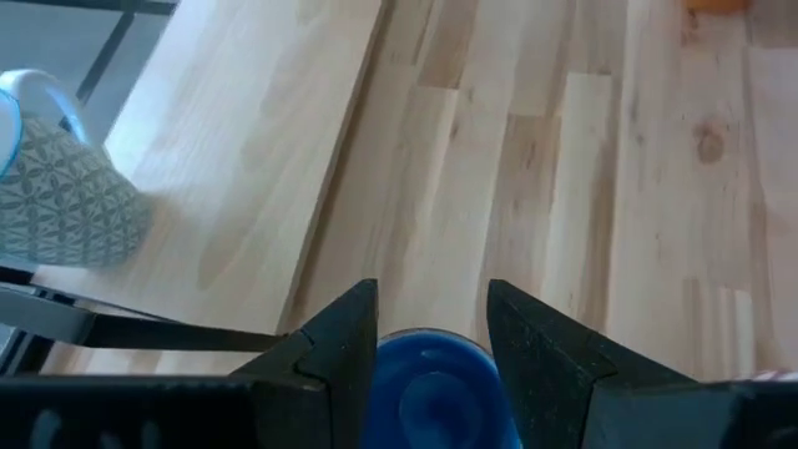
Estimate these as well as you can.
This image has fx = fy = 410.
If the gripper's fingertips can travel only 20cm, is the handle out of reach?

yep

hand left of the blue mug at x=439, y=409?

yep

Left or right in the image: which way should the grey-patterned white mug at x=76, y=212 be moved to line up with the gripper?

right

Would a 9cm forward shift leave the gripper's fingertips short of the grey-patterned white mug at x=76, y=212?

yep

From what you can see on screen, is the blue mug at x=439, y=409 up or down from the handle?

down

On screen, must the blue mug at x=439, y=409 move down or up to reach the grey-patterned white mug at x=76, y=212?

up

